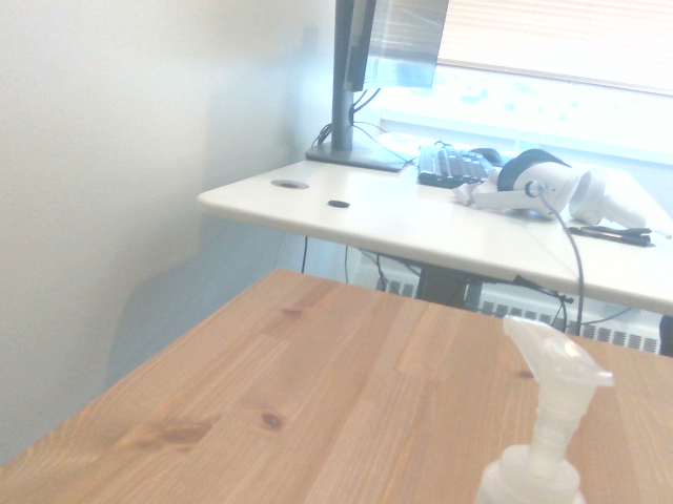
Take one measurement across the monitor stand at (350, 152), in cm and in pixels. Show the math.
Actual size ≈ 23.1 cm
Endpoints: (311, 147), (406, 161)
Size in pixels = √((406 - 311)² + (161 - 147)²) = 96 px
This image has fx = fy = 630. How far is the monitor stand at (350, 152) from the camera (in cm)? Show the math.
Distance from the camera = focal length × actual size / size in pixels = 630 × 23.1 / 96 = 151.6 cm
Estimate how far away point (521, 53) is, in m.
2.11
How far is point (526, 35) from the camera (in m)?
2.08
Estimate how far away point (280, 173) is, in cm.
123.7
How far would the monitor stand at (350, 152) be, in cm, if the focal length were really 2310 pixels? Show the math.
Distance from the camera = focal length × actual size / size in pixels = 2310 × 23.1 / 96 = 555.8 cm
